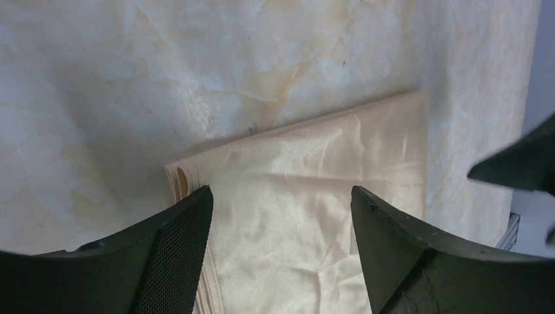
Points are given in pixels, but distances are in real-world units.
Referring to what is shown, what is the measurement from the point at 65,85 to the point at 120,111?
21mm

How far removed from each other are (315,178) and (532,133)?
6.43 inches

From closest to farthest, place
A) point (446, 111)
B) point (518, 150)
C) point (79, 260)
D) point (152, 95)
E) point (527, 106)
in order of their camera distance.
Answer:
point (79, 260) → point (152, 95) → point (518, 150) → point (446, 111) → point (527, 106)

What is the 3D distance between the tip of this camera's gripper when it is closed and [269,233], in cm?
5.4

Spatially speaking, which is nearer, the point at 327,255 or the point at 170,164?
the point at 170,164

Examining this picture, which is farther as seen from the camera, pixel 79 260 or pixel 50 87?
pixel 50 87

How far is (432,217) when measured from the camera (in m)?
0.353

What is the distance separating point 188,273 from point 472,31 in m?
0.374

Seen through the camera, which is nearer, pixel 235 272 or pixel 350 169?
pixel 235 272

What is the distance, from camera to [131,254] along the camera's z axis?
0.070m

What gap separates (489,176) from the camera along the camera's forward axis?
0.211 meters

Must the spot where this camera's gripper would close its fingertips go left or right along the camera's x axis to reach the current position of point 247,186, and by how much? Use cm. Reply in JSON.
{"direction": "left", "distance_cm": 2.1}

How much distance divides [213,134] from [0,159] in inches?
3.32

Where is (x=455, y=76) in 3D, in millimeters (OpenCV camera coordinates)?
(192, -89, 311)

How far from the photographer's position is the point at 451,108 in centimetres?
32.2

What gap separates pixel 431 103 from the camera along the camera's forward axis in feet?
0.954

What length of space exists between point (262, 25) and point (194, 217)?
0.109 m

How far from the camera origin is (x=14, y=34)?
0.100m

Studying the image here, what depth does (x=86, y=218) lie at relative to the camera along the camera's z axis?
0.408ft

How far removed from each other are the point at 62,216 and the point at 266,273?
12.8 cm

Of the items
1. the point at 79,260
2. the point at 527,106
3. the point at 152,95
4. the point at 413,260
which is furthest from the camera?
the point at 527,106

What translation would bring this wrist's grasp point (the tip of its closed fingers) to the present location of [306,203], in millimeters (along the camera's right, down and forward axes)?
(18, 15, 59)

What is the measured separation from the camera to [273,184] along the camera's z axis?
0.608 ft

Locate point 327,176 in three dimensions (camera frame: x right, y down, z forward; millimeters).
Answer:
(35, 15, 216)

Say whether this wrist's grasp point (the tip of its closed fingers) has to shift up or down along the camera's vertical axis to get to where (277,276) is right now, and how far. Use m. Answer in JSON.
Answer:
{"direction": "down", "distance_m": 0.068}

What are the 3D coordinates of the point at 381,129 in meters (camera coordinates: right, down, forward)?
(0.086, -0.024, 0.246)

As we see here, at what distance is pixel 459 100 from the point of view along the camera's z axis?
1.088ft
